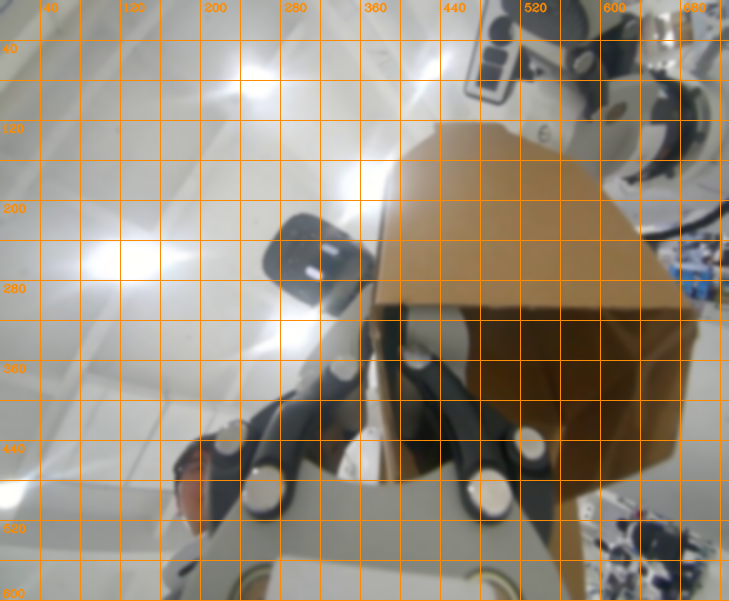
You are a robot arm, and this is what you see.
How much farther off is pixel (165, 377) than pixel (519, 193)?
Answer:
About 424 centimeters.
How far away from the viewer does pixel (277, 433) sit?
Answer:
About 7 centimeters.
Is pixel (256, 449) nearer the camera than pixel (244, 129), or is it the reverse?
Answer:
Pixel (256, 449).
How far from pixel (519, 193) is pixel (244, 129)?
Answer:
About 424 centimeters.
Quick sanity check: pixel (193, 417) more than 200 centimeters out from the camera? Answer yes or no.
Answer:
Yes.
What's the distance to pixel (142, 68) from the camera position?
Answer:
About 306 centimeters.
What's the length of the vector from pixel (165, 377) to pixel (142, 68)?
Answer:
About 385 centimeters.
